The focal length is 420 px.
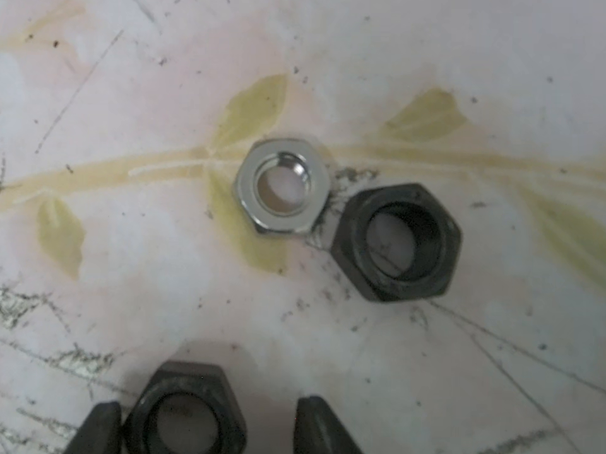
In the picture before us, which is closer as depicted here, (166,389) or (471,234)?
(166,389)

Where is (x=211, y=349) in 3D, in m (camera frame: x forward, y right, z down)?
(0.103, -0.023, 0.027)

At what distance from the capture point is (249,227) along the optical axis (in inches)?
4.26

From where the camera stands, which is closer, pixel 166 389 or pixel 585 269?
pixel 166 389

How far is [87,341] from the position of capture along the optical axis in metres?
0.098

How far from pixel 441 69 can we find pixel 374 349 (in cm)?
7.1

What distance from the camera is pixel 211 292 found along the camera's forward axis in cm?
10.5

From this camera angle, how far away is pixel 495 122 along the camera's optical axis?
0.123m

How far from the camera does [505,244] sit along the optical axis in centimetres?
11.9

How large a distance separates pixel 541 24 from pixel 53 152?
0.448ft

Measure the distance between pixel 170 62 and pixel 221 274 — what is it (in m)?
0.056

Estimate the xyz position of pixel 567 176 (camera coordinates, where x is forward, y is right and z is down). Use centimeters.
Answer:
(12.4, 6.3, -1.3)

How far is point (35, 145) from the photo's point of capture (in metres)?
0.101

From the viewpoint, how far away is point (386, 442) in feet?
0.354

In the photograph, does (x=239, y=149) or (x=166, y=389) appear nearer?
(x=166, y=389)

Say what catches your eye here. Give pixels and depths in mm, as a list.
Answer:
- black nut (184, 434): 99 mm
- silver nut (284, 195): 109 mm

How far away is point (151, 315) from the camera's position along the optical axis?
102mm

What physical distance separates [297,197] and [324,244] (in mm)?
13
